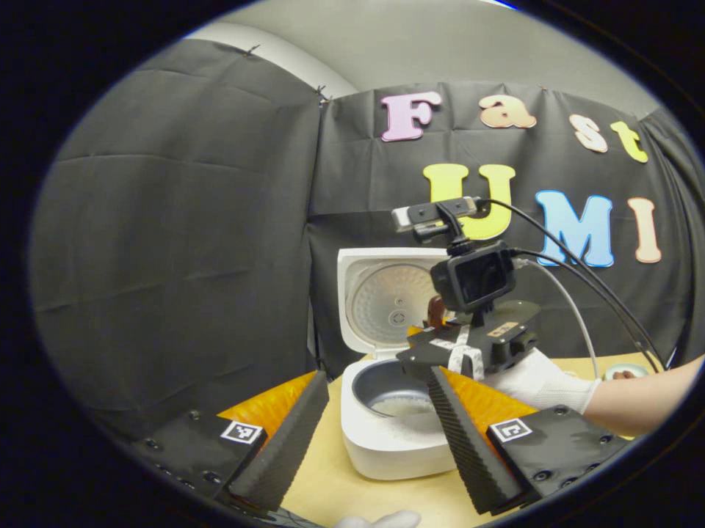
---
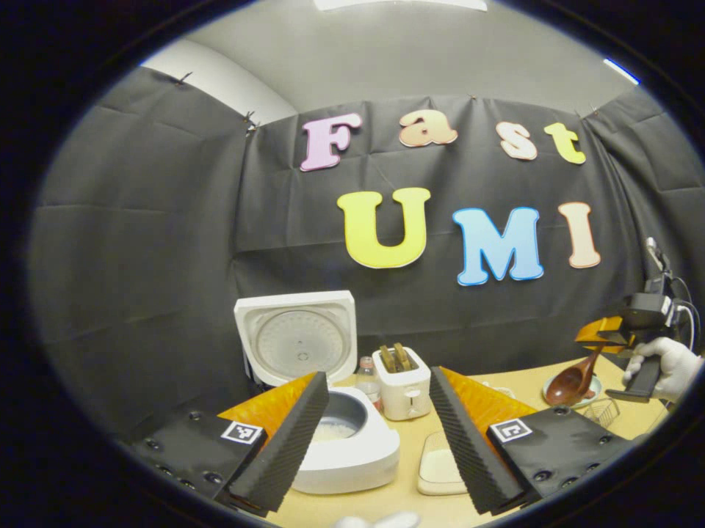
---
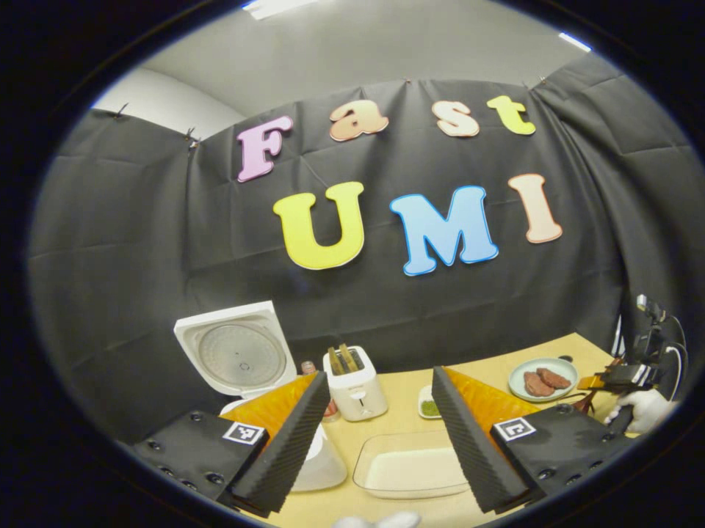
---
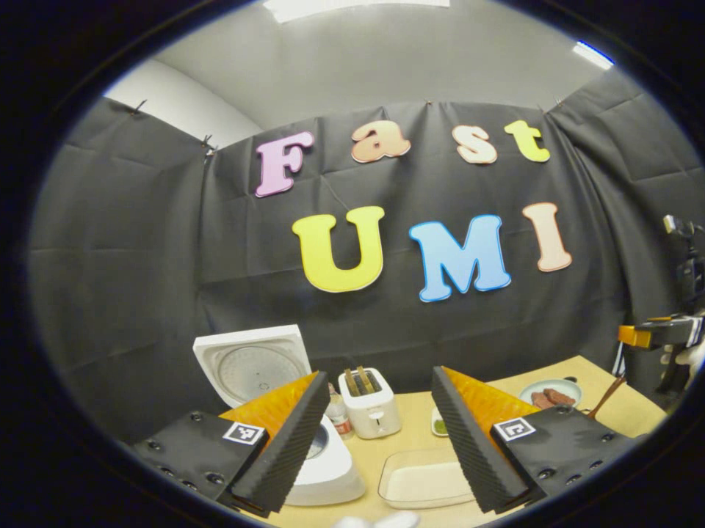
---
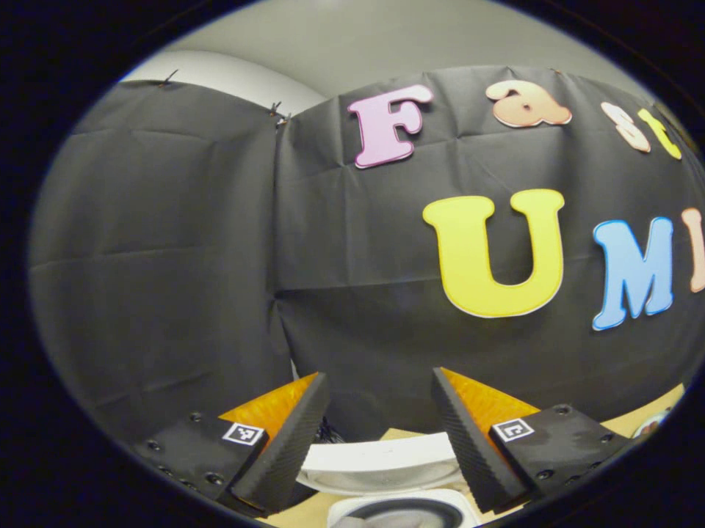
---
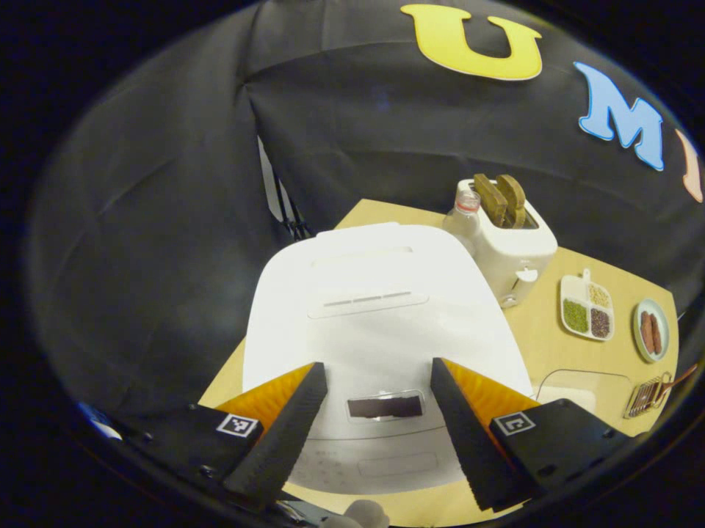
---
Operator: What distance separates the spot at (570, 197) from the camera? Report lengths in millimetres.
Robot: 362
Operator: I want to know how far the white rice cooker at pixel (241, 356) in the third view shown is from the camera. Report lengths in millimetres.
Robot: 483
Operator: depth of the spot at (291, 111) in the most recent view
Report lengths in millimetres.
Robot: 492
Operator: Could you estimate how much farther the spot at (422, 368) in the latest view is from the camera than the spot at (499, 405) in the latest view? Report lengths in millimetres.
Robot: 73
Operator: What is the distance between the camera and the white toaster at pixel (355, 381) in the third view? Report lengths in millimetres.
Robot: 522
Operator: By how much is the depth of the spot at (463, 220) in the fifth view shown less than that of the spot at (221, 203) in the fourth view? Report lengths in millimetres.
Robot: 492
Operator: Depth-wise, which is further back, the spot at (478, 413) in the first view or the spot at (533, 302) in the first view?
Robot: spot at (533, 302) in the first view
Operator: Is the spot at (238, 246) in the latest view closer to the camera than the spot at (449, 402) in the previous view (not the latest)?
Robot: No
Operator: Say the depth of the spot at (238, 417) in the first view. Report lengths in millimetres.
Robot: 79
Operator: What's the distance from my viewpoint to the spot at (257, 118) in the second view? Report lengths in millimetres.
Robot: 1178
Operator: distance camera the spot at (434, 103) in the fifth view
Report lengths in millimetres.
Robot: 568
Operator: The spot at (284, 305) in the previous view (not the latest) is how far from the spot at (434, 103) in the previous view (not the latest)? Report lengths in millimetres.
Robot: 942
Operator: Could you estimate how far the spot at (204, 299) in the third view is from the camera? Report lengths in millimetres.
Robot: 956
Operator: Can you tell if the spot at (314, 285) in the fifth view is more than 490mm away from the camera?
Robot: Yes
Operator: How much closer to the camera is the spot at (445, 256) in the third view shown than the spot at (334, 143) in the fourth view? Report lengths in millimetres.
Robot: 163
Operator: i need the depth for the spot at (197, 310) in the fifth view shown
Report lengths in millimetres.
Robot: 547
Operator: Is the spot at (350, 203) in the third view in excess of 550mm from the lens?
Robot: Yes
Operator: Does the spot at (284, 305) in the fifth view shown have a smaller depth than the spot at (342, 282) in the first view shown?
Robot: No
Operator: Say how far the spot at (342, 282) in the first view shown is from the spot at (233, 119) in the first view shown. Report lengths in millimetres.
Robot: 825
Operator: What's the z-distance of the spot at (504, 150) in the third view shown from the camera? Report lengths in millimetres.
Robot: 735
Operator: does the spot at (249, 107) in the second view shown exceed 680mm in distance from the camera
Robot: Yes
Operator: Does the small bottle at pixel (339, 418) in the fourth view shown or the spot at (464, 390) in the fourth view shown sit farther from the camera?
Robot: small bottle at pixel (339, 418) in the fourth view shown
